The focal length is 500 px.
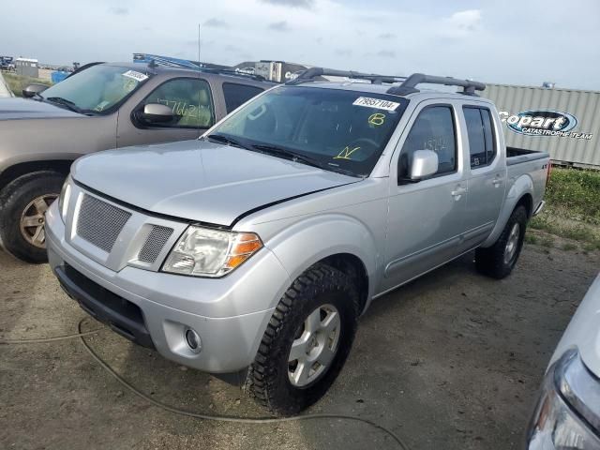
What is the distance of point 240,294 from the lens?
213cm

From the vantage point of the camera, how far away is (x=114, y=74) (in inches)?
193

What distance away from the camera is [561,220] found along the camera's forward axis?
924 centimetres

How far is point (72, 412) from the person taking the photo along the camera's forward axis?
8.32 feet

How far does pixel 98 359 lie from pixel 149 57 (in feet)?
18.3

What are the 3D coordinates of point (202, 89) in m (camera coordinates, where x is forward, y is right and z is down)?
(5.07, -1.00, -1.39)

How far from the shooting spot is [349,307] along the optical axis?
9.07 feet

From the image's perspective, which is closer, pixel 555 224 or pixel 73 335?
pixel 73 335

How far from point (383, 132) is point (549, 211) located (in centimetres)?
805

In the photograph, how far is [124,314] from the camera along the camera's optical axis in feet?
7.70

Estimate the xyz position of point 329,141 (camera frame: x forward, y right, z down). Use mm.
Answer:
(3295, 196, -558)

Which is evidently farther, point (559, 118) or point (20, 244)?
point (559, 118)

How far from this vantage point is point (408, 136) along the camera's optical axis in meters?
3.27

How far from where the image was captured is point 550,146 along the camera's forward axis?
1867cm

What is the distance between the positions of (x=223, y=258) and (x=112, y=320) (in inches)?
25.7

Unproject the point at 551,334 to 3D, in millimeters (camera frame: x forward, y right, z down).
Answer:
(4086, 2077, 901)

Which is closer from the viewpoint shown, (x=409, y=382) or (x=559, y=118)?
(x=409, y=382)

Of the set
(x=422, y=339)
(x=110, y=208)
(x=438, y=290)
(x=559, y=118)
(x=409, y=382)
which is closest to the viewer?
(x=110, y=208)

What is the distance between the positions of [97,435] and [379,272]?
1787 mm

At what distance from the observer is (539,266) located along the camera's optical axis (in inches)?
234

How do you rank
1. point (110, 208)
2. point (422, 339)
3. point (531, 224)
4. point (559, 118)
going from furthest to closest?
point (559, 118), point (531, 224), point (422, 339), point (110, 208)

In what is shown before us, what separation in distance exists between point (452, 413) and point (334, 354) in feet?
2.54

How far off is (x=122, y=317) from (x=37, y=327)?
4.44ft
